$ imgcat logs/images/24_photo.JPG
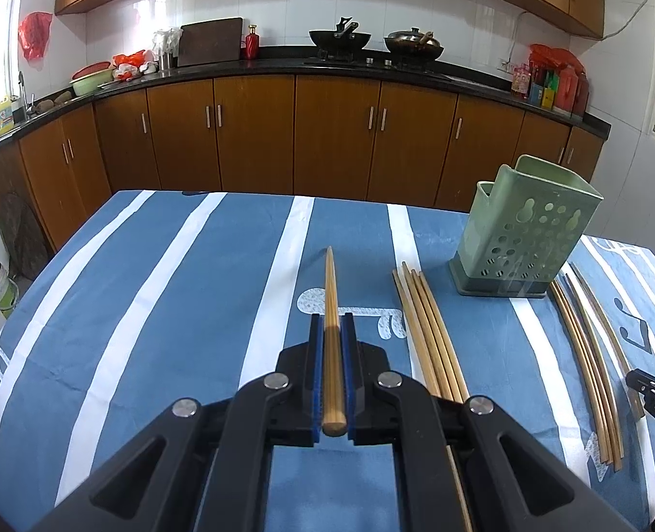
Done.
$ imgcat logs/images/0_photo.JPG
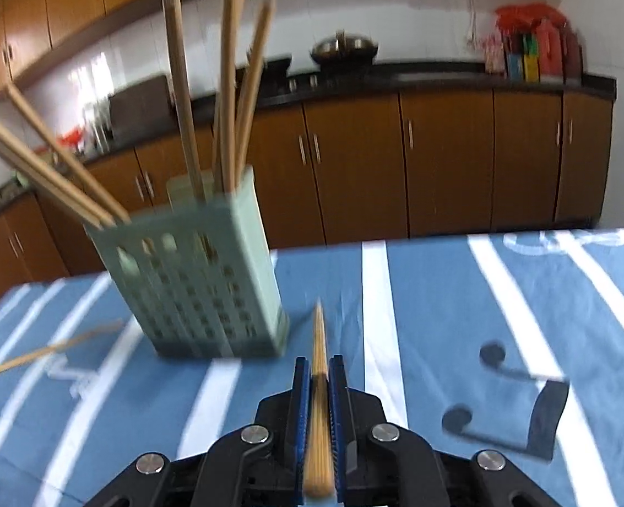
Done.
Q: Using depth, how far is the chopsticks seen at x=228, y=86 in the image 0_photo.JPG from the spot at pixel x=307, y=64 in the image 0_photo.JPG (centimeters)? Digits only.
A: 175.6
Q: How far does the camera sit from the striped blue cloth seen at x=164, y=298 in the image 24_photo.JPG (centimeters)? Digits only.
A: 25.8
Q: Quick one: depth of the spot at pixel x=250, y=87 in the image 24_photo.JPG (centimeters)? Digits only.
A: 111.0
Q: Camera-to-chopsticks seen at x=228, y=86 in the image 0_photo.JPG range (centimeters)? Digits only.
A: 16.0
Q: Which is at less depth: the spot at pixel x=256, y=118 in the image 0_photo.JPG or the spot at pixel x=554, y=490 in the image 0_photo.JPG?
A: spot at pixel x=554, y=490 in the image 0_photo.JPG
